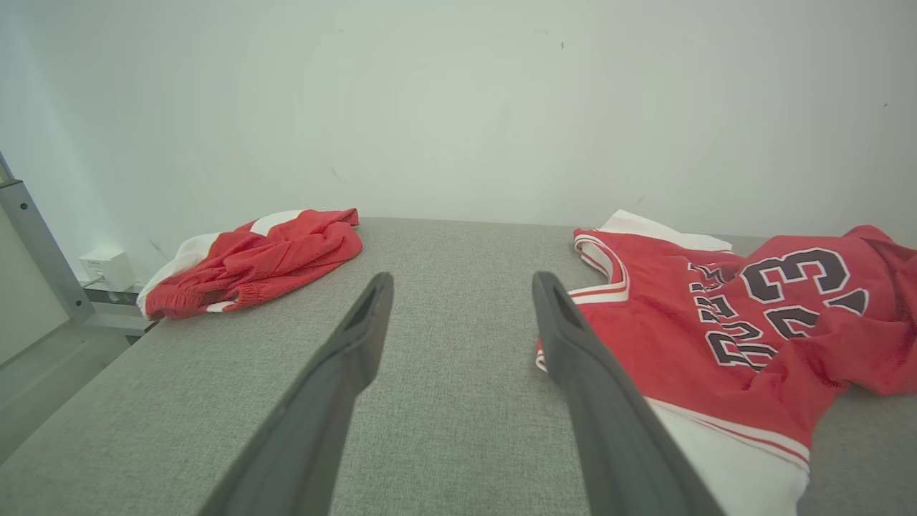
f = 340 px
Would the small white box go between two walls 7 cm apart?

no

